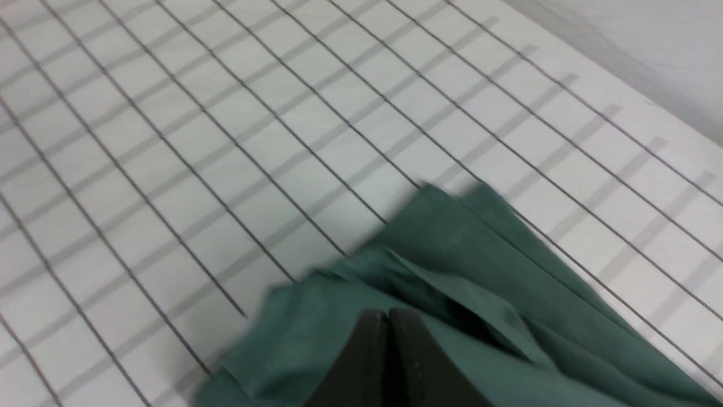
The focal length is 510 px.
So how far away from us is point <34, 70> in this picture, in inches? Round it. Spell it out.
seventeen inches
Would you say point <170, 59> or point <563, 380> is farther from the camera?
point <170, 59>
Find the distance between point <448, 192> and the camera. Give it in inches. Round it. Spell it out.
fifteen inches
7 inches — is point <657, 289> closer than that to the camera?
no
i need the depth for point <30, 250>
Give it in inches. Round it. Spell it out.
fourteen inches
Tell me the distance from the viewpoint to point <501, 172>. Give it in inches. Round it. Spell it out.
sixteen inches
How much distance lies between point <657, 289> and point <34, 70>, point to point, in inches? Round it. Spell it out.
twenty inches
